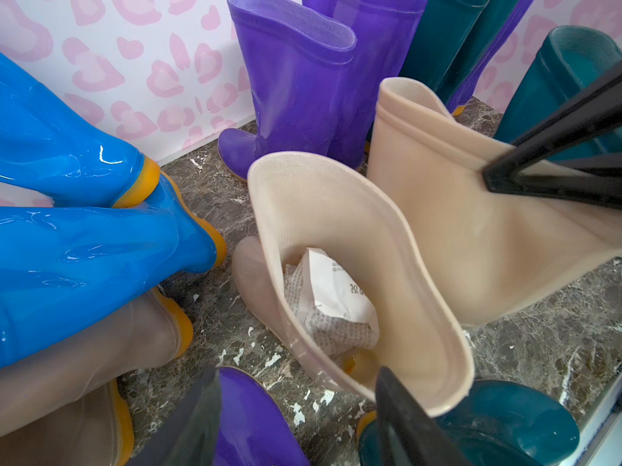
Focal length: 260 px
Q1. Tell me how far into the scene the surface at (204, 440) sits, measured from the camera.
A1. 8 cm

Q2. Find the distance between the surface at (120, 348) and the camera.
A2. 25 cm

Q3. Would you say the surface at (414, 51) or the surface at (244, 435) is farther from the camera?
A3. the surface at (414, 51)

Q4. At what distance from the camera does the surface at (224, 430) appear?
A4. 28 cm

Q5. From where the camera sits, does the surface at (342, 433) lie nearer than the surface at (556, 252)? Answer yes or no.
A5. no

